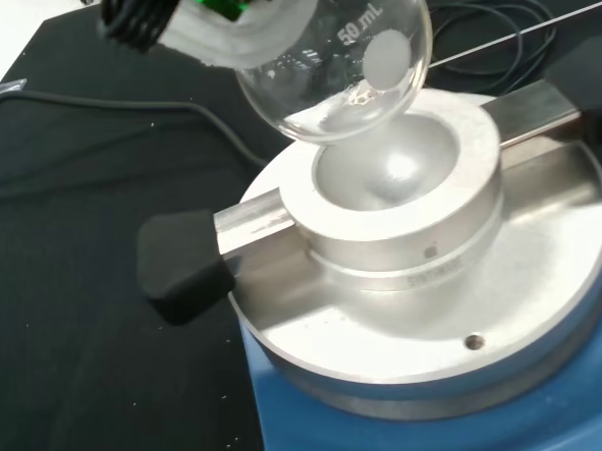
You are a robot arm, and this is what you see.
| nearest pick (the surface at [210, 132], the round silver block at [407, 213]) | the round silver block at [407, 213] |
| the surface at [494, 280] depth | 21 centimetres |
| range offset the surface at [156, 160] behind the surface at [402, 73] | 30 centimetres |
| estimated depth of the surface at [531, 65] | 44 centimetres |
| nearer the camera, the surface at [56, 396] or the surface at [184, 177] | the surface at [56, 396] |
